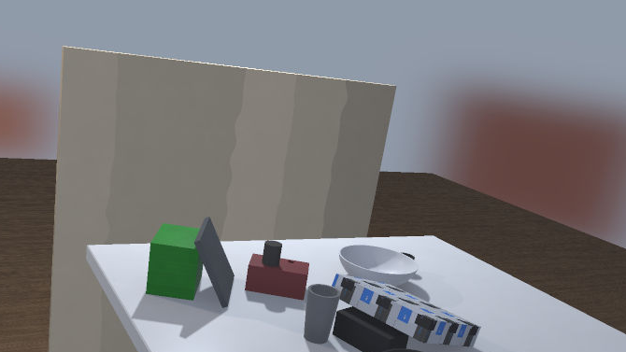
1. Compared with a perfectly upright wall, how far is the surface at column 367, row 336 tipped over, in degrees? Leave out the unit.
0
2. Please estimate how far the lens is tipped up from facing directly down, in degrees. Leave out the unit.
78
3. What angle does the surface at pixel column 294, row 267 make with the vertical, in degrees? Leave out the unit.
88
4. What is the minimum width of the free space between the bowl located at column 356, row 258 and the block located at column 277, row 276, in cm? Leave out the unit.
8.1
